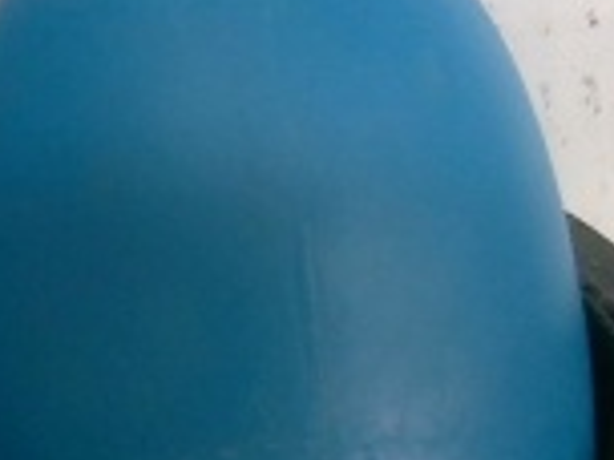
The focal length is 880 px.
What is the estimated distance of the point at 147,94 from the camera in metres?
0.074

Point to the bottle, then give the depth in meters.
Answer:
[240,288], 0.070 meters

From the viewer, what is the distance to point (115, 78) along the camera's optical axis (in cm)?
7.5

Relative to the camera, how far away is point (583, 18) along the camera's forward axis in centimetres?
23.7

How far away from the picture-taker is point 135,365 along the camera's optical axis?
0.224 feet

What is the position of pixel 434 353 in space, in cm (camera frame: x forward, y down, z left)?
(7.4, 1.0, -1.0)

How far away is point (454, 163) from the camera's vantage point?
8.1 centimetres

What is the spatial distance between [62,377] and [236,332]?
14mm

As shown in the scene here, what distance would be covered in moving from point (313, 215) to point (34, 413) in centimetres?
2.8

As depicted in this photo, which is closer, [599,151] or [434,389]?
[434,389]

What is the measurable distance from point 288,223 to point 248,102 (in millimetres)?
11

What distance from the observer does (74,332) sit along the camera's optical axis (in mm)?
69

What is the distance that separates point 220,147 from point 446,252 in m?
0.021

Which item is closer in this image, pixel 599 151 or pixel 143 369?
pixel 143 369

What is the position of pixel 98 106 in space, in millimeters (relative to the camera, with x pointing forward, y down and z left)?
(74, -11, 18)

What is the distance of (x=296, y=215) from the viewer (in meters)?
0.073

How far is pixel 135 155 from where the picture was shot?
7.2 cm
